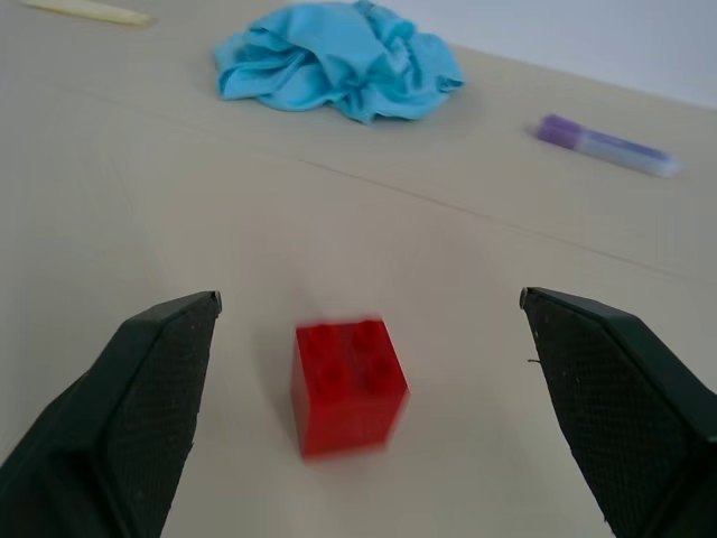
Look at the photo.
Which one's nearer, the spot at (347, 393) or the spot at (598, 342)? Format: JSON -> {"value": "spot at (598, 342)"}
Report the depth difference of the spot at (340, 349) with respect to the spot at (152, 499). (in inches) A rough figure will do. Format: JSON -> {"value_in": 3}
Of the spot at (653, 359) and the spot at (620, 254), which is a longer way from the camera? Format: JSON -> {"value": "spot at (620, 254)"}
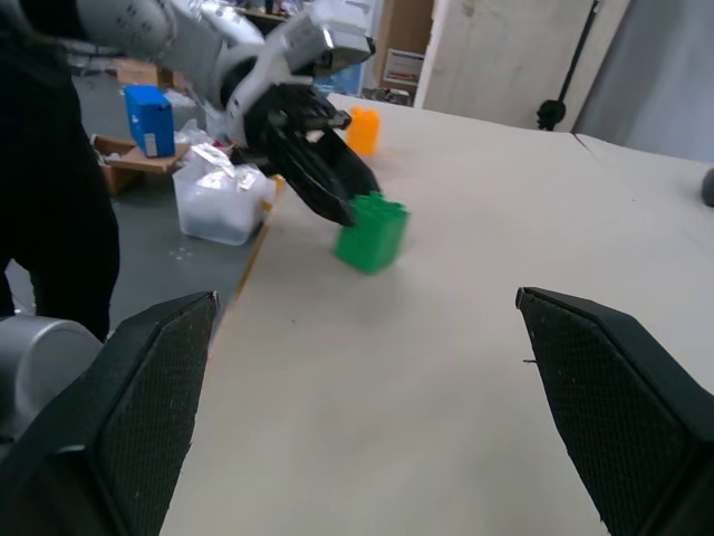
Which one's nearer, the spot at (16, 427) or the spot at (482, 41)? Format: JSON -> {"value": "spot at (16, 427)"}
Report the depth difference of the spot at (512, 41) with respect to the spot at (368, 39). (in inches) A rough figure will do. Format: JSON -> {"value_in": 29}
Of the spot at (484, 69) and the spot at (309, 176), which is a longer way from the camera? Format: JSON -> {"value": "spot at (484, 69)"}
